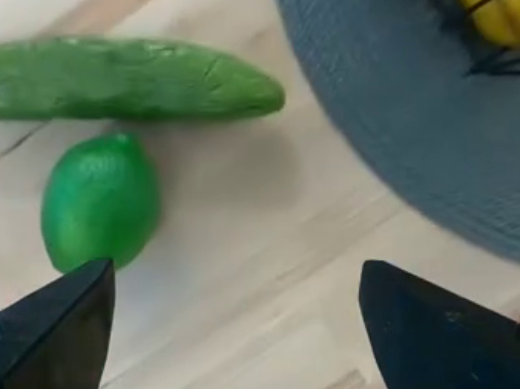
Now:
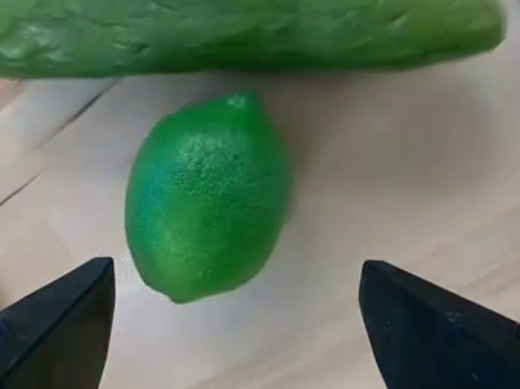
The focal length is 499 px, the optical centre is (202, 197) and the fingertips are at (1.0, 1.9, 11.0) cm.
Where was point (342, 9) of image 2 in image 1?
[184, 81]
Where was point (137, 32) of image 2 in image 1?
[56, 90]
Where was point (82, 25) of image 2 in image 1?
[19, 84]
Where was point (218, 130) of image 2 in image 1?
[107, 155]
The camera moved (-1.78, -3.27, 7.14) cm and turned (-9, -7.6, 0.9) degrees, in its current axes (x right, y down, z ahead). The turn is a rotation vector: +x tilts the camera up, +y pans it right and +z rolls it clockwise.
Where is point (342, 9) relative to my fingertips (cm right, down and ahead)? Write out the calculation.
Match in image 1: (184, 81)
Lens distortion: small
With the camera's turn undone = (184, 81) rotated by (9, 7.6, -0.9) degrees = (249, -6)
Shift in x = 249 − 342 = -93 px
Pixels from centre = 249 − 202 = 47 px
Depth = (focal length × move right − pixels from centre × move ahead) ÷ shift = (499 × (-1.78) − 47 × 7.14) ÷ (-93) = (-888.22 − 335.58) ÷ (-93) = -1223.8 ÷ (-93) = 13.2 cm
Right of the camera = (x − centre x) × depth ÷ focal length = (342 − 202) × 13.2 ÷ 499 = 3.7 cm
Down from the camera = (y − centre y) × depth ÷ focal length = (9 − 197) × 13.2 ÷ 499 = -5.0 cm
From the fingertips = (right, down, depth) − fingertips = (3.7, -5.0, 13.2) − (1.0, 1.9, 11.0) = (2.7, -6.9, 2.2) cm
Between the fingers? no
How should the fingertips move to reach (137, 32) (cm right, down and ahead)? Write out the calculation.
Match in image 1: (56, 90)
Lens distortion: small
With the camera's turn undone = (56, 90) rotated by (9, 7.6, -0.9) degrees = (118, 11)
Shift in y = 11 − 32 = -21 px
Pixels from centre = 11 − 197 = -186 px
Depth = (focal length × move down − pixels from centre × move ahead) ÷ shift = (499 × (-3.27) − (-186) × 7.14) ÷ (-21) = (-1631.73 − (-1328.04)) ÷ (-21) = -303.69 ÷ (-21) = 14.5 cm
Right of the camera = (x − centre x) × depth ÷ focal length = (137 − 202) × 14.5 ÷ 499 = -1.9 cm
Down from the camera = (y − centre y) × depth ÷ focal length = (32 − 197) × 14.5 ÷ 499 = -4.8 cm
From the fingertips = (right, down, depth) − fingertips = (-1.9, -4.8, 14.5) − (1.0, 1.9, 11.0) = (-2.9, -6.7, 3.5) cm
Between the fingers? no
